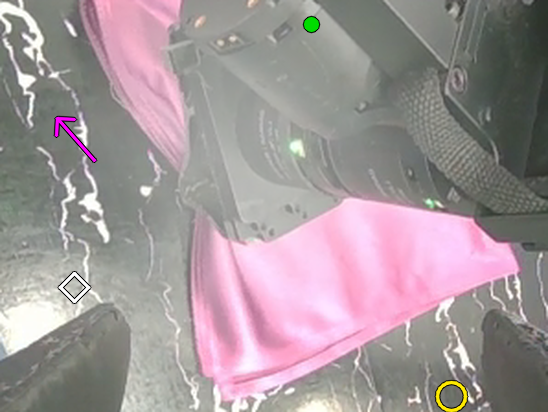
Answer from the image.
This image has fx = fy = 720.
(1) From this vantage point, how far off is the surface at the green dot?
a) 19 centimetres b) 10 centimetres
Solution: a
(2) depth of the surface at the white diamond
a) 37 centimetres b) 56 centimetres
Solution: a
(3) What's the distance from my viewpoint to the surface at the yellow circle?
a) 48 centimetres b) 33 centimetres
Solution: a
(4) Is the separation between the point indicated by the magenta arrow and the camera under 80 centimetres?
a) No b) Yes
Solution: b
